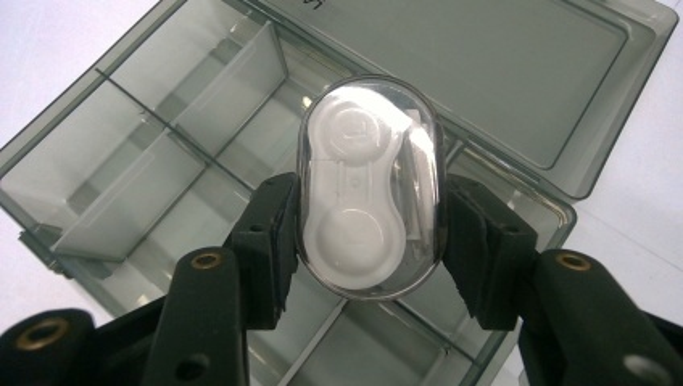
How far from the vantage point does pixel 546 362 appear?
0.06 metres

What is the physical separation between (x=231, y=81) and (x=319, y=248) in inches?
3.92

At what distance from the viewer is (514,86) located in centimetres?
18.3

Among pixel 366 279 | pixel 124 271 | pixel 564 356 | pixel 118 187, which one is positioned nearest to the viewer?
pixel 564 356

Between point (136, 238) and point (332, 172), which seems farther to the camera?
point (136, 238)

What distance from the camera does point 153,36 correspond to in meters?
0.16

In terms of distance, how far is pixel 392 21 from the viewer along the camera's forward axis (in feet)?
0.65

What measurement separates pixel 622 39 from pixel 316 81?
0.17m

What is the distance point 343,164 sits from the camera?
9.3cm

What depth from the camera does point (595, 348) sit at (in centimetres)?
4.9

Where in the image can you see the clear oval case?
(369, 187)

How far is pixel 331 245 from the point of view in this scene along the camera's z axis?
0.09m

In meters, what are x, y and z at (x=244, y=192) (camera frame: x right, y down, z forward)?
(-0.048, 0.000, 0.174)

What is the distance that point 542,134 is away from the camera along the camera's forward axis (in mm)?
175

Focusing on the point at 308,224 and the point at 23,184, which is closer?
the point at 308,224

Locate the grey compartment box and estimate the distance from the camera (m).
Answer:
(450, 65), 0.188 m

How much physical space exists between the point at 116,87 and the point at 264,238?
139 mm

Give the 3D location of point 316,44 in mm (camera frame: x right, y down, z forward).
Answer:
(-11, -65, 154)

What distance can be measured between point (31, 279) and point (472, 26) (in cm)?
26.3
